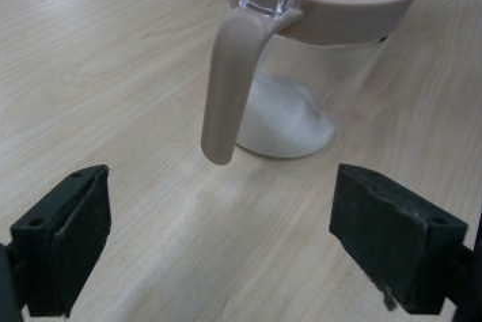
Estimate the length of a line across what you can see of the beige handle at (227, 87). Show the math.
Physical size ≈ 6.0 cm
Endpoints: (201, 140), (264, 15)
Apparent size = sqrt((264 - 201)^2 + (140 - 15)^2) = 140 px
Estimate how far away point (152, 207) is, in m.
0.156
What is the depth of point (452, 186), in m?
0.172
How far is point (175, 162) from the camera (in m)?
0.175
